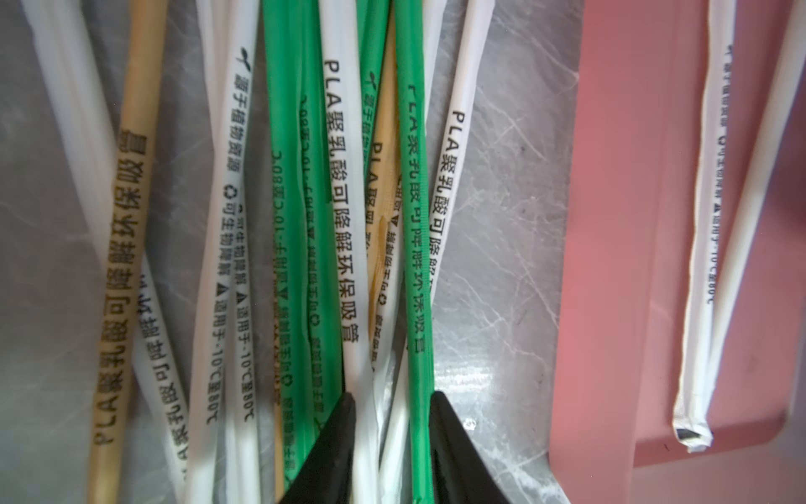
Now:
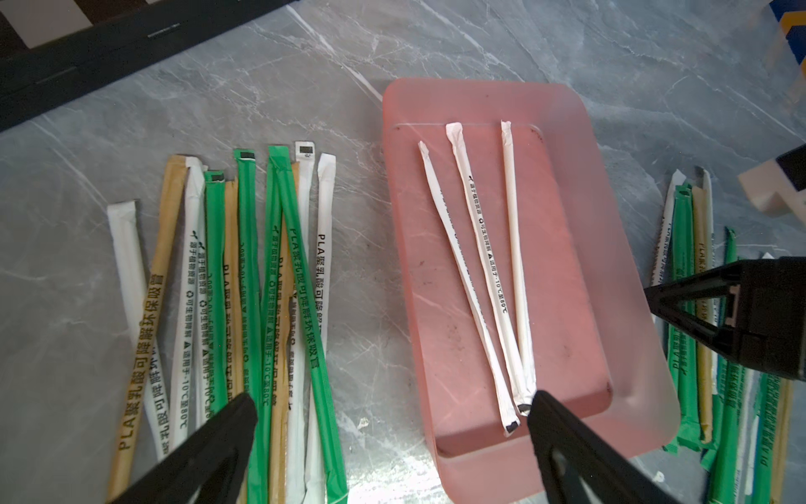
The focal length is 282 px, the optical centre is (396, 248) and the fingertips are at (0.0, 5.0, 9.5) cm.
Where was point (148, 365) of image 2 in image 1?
[133, 308]
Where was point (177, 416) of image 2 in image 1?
[201, 404]
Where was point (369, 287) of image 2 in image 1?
[511, 226]
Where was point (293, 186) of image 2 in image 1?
[420, 1]
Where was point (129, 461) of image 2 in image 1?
[118, 460]
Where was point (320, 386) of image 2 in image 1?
[423, 377]
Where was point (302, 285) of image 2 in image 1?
[417, 206]
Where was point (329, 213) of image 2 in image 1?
[476, 69]
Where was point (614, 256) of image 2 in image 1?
out of view
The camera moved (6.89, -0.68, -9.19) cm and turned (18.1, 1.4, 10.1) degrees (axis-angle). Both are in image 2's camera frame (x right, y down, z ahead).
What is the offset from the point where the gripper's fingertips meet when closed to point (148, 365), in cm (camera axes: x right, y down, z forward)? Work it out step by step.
In image 1: (133, 308)
Lens distortion: small
Without the rotation = (133, 308) rotated by (-18.1, -1.4, -10.1) degrees = (101, 473)
Disparity in y = 473 − 365 = 108 px
Pixels from centre = 473 − 248 = 225 px
Depth = (focal length × move down − pixels from centre × move ahead) / disparity = (282 × (-0.68) − 225 × (-9.19)) / 108 = (-191.76 − (-2067.75)) / 108 = 1875.99 / 108 = 17.4 cm
Right of the camera ≈ -15.3 cm
Down from the camera ≈ 6.8 cm
Offset = (right, down, depth) − fingertips = (-15.3, 6.8, 17.4) − (0.0, 5.0, 9.5) = (-15.3, 1.8, 7.9) cm
Between the fingers? no
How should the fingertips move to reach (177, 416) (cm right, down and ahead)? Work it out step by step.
In image 1: (201, 404)
Lens distortion: small
Without the rotation = (201, 404) rotated by (-18.1, -1.4, -10.1) degrees = (177, 606)
Disparity in y = 606 − 416 = 190 px
Pixels from centre = 606 − 248 = 358 px
Depth = (focal length × move down − pixels from centre × move ahead) / disparity = (282 × (-0.68) − 358 × (-9.19)) / 190 = (-191.76 − (-3290.02)) / 190 = 3098.26 / 190 = 16.3 cm
Right of the camera ≈ -12.7 cm
Down from the camera ≈ 9.1 cm
Offset = (right, down, depth) − fingertips = (-12.7, 9.1, 16.3) − (0.0, 5.0, 9.5) = (-12.7, 4.1, 6.8) cm
Between the fingers? no
